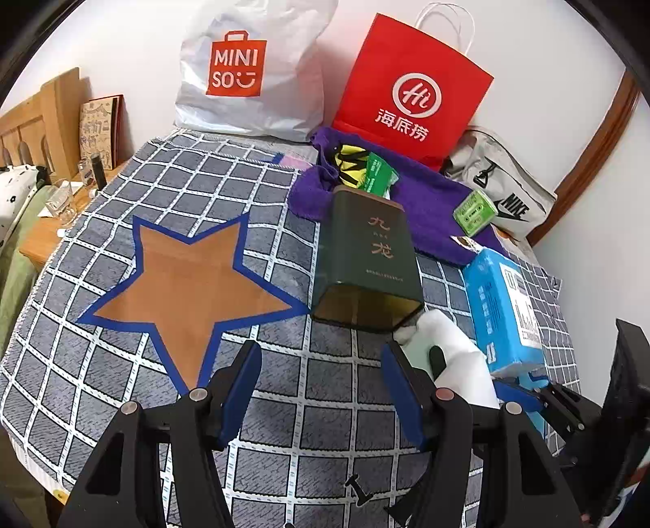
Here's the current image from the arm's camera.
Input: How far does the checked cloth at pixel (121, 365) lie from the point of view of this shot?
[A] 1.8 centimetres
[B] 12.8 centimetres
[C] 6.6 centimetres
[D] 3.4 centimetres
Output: [B] 12.8 centimetres
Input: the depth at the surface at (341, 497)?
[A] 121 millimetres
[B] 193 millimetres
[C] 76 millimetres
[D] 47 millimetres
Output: [A] 121 millimetres
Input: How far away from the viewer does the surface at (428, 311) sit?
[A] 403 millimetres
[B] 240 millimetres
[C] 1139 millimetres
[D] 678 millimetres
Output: [B] 240 millimetres
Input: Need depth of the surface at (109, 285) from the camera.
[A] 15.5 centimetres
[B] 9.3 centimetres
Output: [A] 15.5 centimetres
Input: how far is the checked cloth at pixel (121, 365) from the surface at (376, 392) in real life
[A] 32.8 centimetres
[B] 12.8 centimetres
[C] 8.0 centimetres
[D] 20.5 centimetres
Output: [D] 20.5 centimetres
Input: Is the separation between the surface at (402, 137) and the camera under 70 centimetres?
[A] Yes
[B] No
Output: [A] Yes
